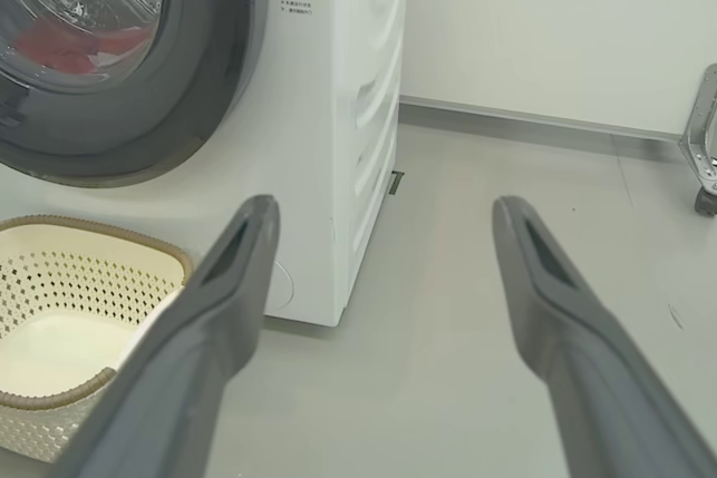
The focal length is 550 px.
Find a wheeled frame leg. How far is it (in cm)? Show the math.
Location: (714, 192)
Endpoints: (702, 78), (705, 215)
Size in pixels = sqrt((705 - 702)^2 + (215 - 78)^2) = 137 px
True size ≈ 25.3 cm
Depth = focal length * true size / size in pixels = 550 * 25.3 / 137 = 101.6 cm
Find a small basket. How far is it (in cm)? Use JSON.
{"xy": [10, 339], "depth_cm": 65.6}
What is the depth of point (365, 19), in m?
0.57
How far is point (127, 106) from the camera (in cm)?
53.2
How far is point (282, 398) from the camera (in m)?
0.64
